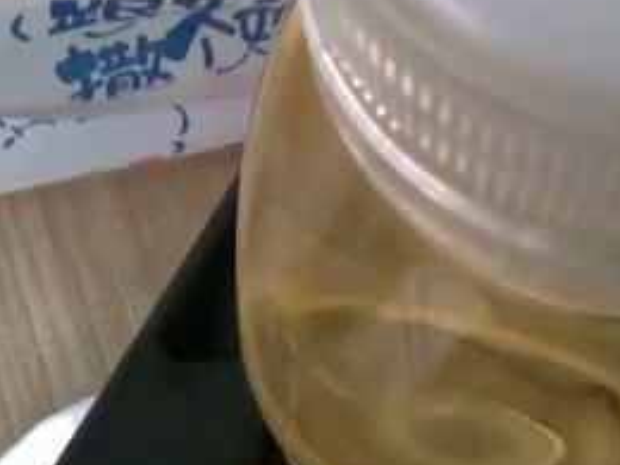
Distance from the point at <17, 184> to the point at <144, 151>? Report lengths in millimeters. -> 42
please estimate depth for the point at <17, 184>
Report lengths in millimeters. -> 258
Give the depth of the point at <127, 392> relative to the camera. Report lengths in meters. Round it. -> 0.09
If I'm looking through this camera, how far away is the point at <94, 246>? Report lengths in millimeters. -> 262
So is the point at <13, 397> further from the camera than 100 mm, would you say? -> Yep
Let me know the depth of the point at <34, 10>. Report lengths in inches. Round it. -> 9
